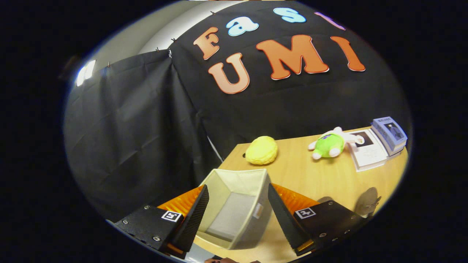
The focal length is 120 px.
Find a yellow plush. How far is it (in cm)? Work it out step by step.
Position in the image: (261, 149)
Edges: (249, 144), (276, 158)
Span in the image = √((276 - 249)² + (158 - 144)²) = 30 px
Physical span ≈ 14.3 cm
Distance from the camera = focal length · physical span / span in the image = 120 · 14.3 / 30 = 57.2 cm
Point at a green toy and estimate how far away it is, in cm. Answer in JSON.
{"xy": [329, 145], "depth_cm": 35.0}
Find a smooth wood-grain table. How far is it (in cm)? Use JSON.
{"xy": [321, 179], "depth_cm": 33.0}
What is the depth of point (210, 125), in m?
1.004
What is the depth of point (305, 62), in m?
0.459
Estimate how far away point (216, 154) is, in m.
1.092
